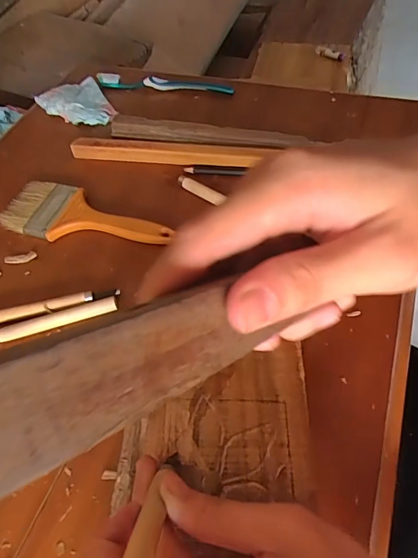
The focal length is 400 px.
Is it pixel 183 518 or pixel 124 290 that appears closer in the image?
pixel 183 518

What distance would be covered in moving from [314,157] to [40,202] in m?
0.353

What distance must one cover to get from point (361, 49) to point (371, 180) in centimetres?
114.0

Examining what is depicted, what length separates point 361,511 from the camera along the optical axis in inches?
9.61

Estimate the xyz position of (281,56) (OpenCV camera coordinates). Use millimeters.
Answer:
(190, -578, 1032)

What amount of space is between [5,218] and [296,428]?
346 millimetres

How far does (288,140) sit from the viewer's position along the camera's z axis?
0.423m

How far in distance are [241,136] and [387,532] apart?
1.224 feet

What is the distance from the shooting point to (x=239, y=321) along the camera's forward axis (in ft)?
0.406

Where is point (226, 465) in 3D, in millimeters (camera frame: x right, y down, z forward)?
(10, 107, 229)

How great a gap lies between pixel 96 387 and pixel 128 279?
0.267m

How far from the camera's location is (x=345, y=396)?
0.922 ft

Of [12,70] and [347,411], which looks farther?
[12,70]

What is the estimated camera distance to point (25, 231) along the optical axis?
0.395 metres

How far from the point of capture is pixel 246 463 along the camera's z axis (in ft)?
0.750

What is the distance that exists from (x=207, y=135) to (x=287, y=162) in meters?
0.325

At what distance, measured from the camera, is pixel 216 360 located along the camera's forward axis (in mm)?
124

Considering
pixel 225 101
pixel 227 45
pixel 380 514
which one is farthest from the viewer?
pixel 227 45

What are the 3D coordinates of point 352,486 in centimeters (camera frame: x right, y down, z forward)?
(9.1, 13.2, 25.2)

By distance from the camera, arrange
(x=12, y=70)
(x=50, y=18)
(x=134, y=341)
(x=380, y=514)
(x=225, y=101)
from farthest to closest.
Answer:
(x=50, y=18)
(x=12, y=70)
(x=225, y=101)
(x=380, y=514)
(x=134, y=341)

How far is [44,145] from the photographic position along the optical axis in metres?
0.489

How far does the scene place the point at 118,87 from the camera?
22.05 inches

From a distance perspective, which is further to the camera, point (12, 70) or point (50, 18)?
point (50, 18)
